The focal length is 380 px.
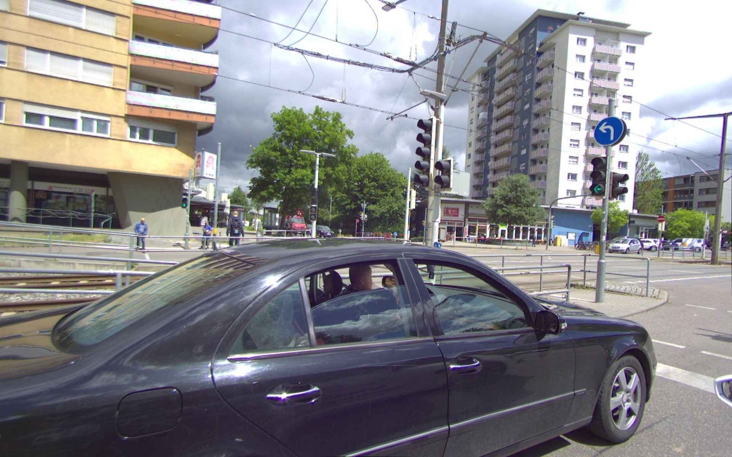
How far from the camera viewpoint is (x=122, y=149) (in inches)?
855

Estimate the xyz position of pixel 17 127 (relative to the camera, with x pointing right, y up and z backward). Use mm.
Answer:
(-18361, 5230, -19605)

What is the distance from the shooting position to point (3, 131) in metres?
19.4

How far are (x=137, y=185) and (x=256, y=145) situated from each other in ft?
29.4

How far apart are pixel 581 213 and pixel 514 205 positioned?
20.3 metres

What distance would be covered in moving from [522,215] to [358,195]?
1025 inches

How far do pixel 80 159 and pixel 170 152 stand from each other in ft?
14.7

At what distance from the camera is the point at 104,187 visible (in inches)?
974

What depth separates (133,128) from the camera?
863 inches

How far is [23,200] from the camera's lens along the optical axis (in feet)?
67.8

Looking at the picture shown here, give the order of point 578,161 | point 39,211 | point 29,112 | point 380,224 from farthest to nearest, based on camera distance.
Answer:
1. point 578,161
2. point 380,224
3. point 39,211
4. point 29,112

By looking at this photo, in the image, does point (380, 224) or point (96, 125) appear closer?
point (96, 125)

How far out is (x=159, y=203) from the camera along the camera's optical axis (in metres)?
23.7

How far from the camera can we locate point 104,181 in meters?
24.7

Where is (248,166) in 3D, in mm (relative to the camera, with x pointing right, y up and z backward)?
(-9413, 4900, -29433)

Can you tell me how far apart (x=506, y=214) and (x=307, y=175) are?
30457 mm

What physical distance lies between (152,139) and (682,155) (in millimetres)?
33275

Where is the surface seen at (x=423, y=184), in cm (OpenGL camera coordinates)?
(110, 90, -754)

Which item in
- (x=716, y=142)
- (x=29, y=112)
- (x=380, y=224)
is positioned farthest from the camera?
(x=380, y=224)

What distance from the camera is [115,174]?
22725 mm

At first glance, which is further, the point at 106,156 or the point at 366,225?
the point at 366,225

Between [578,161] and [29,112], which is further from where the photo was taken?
[578,161]

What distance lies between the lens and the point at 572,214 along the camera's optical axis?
60539mm
